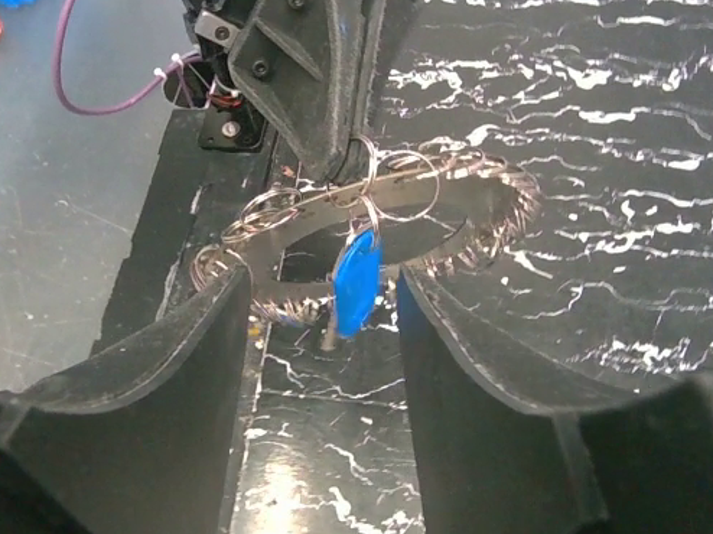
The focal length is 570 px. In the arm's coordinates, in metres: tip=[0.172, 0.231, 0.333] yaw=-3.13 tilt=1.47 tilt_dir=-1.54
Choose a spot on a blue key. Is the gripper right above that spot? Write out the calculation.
Blue key: at (351, 272)
Where the gripper would land: (371, 481)
Offset right in the picture ≈ 0.006 m, ignoring height (the point only appears left of the landing spot because of the viewpoint)
Offset up in the picture ≈ 0.015 m
Picture right, in the arm's axes = (cos(yaw), sin(yaw)) = (cos(-3.13), sin(-3.13)) = (-1.000, -0.012)
Picture up, in the arm's axes = (-sin(yaw), cos(yaw)) = (0.012, -1.000)
Move = offset right × picture right + offset up × picture up = 0.006 × (-1.000, -0.012) + 0.015 × (0.012, -1.000) = (-0.006, -0.015) m
Target = tip + move = (0.172, 0.231) + (-0.006, -0.015) = (0.166, 0.216) m
Length of the move = √((-0.006)² + (-0.015)²) = 0.016 m
Lined up (within 0.02 m)? 0.016 < 0.02, so yes
